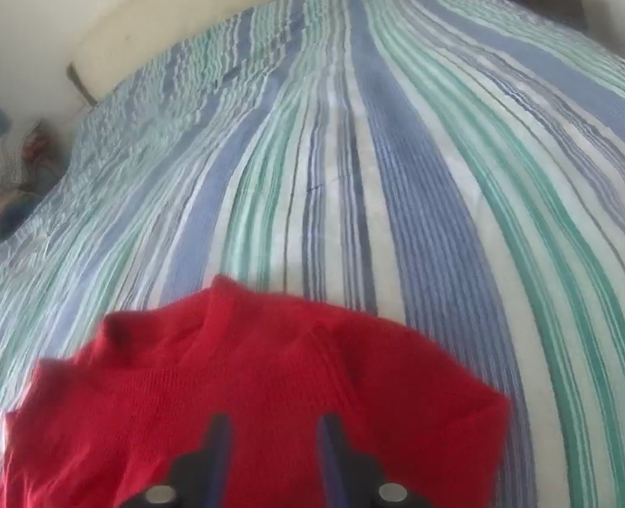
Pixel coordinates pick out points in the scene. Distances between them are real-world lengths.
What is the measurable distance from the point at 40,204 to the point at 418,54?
1439 mm

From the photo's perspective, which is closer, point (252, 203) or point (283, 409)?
point (283, 409)

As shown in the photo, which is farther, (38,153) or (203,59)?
(38,153)

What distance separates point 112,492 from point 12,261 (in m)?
1.038

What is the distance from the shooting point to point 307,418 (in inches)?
6.07

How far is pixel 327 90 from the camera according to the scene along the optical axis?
50.1cm

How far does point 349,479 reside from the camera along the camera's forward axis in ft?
0.261

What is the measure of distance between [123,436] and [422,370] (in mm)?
181

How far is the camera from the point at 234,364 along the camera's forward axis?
0.645ft

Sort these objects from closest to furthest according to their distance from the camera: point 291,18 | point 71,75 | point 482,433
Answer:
point 482,433 → point 291,18 → point 71,75

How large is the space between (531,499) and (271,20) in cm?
132.8

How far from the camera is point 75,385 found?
25.3 cm

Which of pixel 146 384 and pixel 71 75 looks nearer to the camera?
pixel 146 384

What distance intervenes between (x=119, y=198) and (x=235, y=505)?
60.6 centimetres

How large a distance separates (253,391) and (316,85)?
0.506 meters

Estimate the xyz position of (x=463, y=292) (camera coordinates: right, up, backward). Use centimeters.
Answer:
(7.8, -1.7, -17.9)

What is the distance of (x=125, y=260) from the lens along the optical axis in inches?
15.25

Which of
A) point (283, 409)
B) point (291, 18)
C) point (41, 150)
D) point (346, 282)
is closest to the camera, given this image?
point (283, 409)

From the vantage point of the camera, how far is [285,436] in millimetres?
151

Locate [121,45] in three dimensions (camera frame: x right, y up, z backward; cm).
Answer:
(-79.2, 98.9, -131.3)

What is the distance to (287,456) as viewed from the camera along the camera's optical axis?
0.144 meters

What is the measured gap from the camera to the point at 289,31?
100.4 centimetres

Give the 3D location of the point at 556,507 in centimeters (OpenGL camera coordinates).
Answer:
(10.0, -8.9, -9.5)
